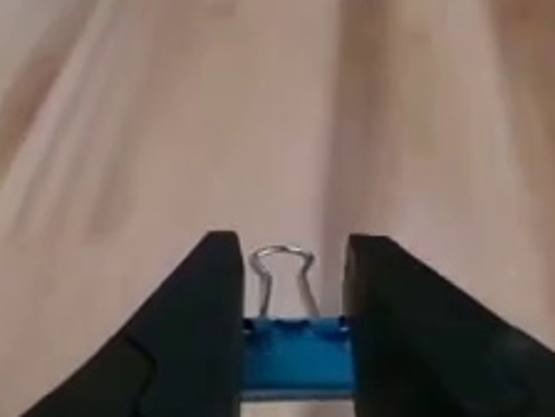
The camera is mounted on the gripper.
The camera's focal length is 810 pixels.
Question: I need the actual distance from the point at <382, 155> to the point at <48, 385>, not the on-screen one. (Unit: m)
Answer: Approx. 0.092 meters

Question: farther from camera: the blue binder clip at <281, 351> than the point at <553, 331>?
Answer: Nope

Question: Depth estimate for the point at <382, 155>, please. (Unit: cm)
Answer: Approx. 19.6 centimeters

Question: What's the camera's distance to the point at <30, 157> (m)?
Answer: Approx. 0.222 meters

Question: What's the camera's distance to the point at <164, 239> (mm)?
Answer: Approx. 189 millimeters

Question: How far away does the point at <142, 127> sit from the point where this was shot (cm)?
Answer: Approx. 22.2 centimeters

